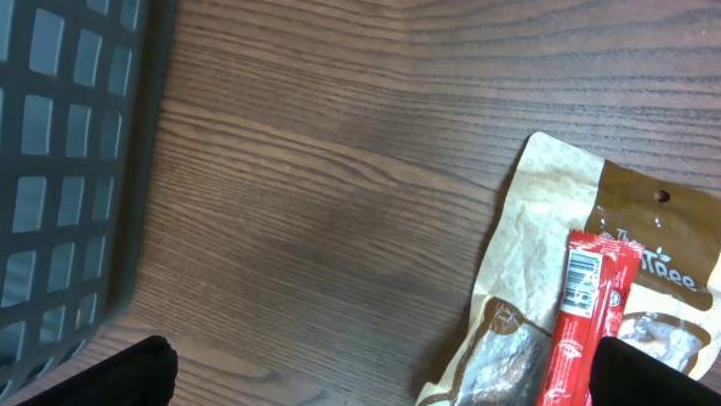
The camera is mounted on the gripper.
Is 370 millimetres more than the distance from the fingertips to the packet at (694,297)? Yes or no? Yes.
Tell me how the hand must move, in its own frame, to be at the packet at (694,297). Right 167 millimetres, down 54 millimetres, forward 96 millimetres.
